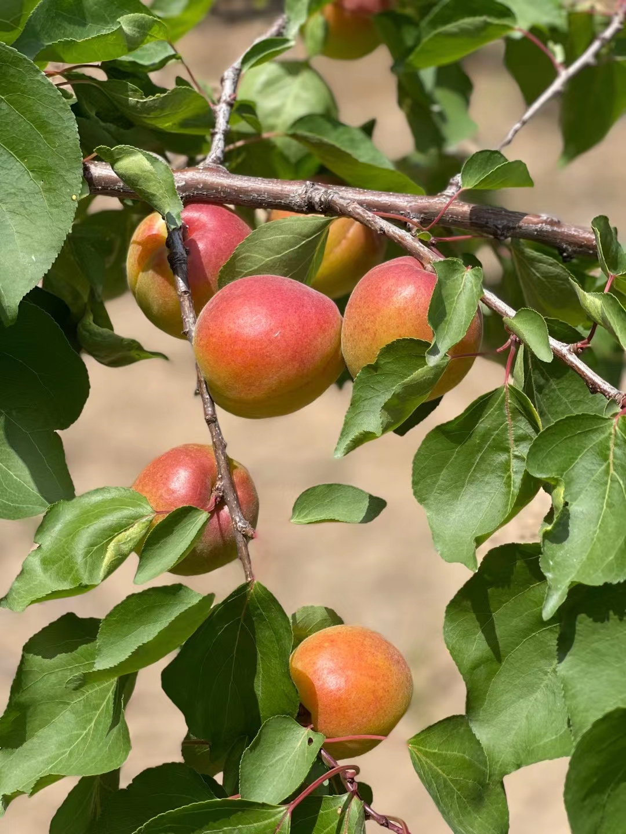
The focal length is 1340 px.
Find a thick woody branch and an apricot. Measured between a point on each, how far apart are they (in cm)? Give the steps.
Thick woody branch: pixel (379, 202), depth ≈ 51.4 cm
Apricot: pixel (269, 345), depth ≈ 45.0 cm
Offset in the image plane ≈ 7.1 cm
Depth offset = 51.4 - 45.0 = 6.4 cm
Total distance = √(offset in the image plane² + depth offset²) = √(7.1² + 6.4²) = 9.6 cm
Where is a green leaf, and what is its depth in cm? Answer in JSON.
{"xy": [509, 661], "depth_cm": 42.8}
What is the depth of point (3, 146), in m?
0.433
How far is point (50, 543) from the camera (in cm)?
44.2
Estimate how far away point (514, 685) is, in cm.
42.5
